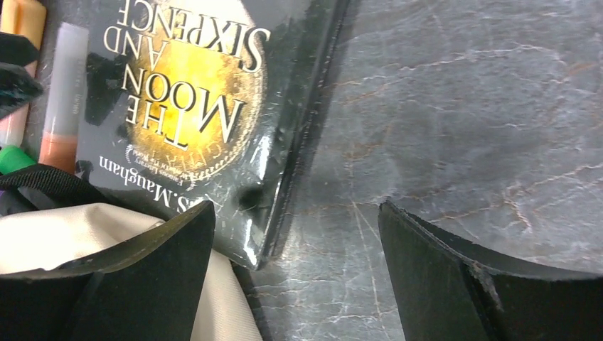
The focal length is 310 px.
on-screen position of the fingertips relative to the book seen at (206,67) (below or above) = below
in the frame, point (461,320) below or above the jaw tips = below
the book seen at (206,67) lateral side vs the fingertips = left
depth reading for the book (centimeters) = 15.9
